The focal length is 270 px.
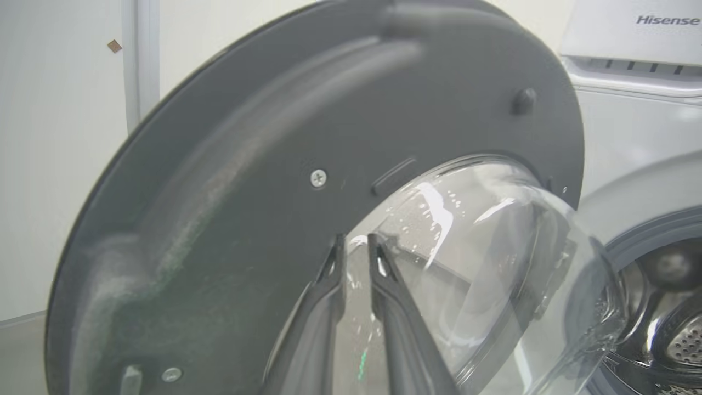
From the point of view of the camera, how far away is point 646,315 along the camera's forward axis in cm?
34.6

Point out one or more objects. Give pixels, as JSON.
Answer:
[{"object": "washing machine door", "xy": [263, 181]}]
